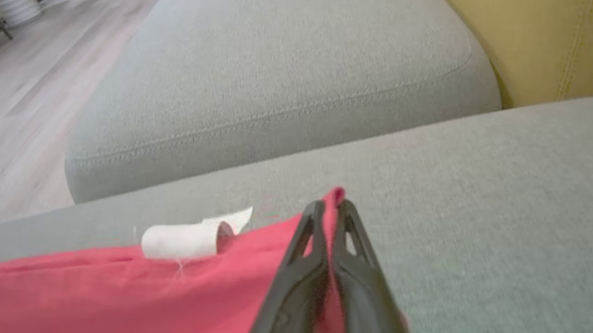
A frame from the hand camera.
Point (381,36) — depth, in cm? Tell me briefly.
=> 41.3 centimetres, roughly.
How far from point (451,192) is point (226,124), in cm? Tell me briefly.
=> Just about 26.7 centimetres.
Can you tell how far point (534,294) is from the camera, in cm? Tell me briefly.
=> Maybe 14.9 centimetres.
Looking at this photo, is point (451,192) or point (225,79) farther from where the picture was taken? Tell me briefly.
=> The farther one is point (225,79).
Of point (244,200) and point (463,286), which is a longer way from the camera? Tell me briefly.
=> That's point (244,200).
So how far away from us is point (226,124) in this picture, in cm? Tell me briefly.
=> 40.2 centimetres or so.
How much distance lies between point (534,294) and point (225,79), point to point, in cm? Tell me briefly.
=> roughly 37.6 centimetres
